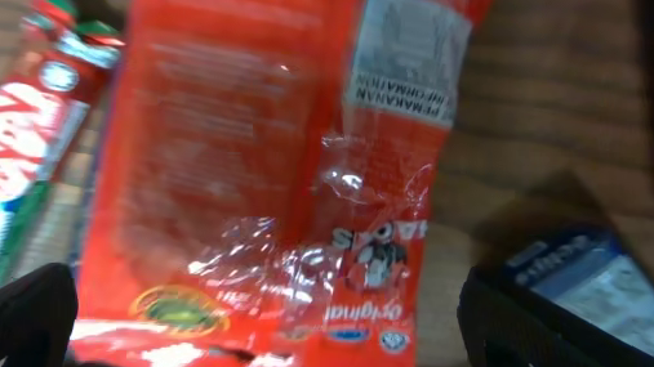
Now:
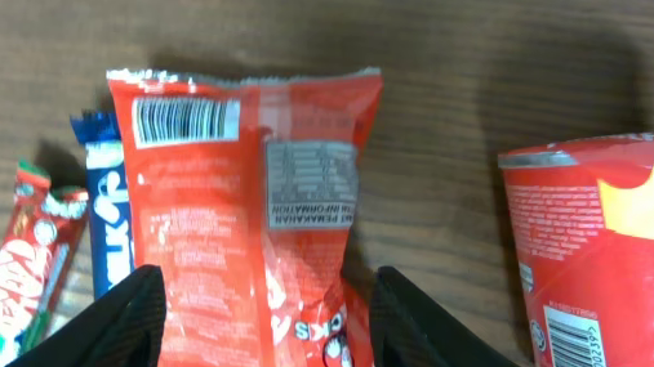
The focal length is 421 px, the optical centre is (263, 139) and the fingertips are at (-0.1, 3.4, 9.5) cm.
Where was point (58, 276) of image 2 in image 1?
[71, 138]
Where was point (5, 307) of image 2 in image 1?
out of view
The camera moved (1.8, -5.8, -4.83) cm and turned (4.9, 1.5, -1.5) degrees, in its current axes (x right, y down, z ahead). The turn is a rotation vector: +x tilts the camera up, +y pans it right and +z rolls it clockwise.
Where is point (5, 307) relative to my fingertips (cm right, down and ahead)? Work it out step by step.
In image 1: out of view, so can't triangulate
Estimated depth ≈ 18.4 cm
Right of the camera = (x − centre x) × depth ÷ focal length = (5 − 263) × 18.4 ÷ 421 = -11.3 cm
Down from the camera = (y − centre y) × depth ÷ focal length = (307 − 139) × 18.4 ÷ 421 = 7.3 cm
Offset = (right, down, depth) − fingertips = (-11.3, 7.3, 18.4) − (-0.1, 3.4, 9.5) = (-11.2, 3.9, 8.9) cm
If I closed now, would that point be between the fingertips? no
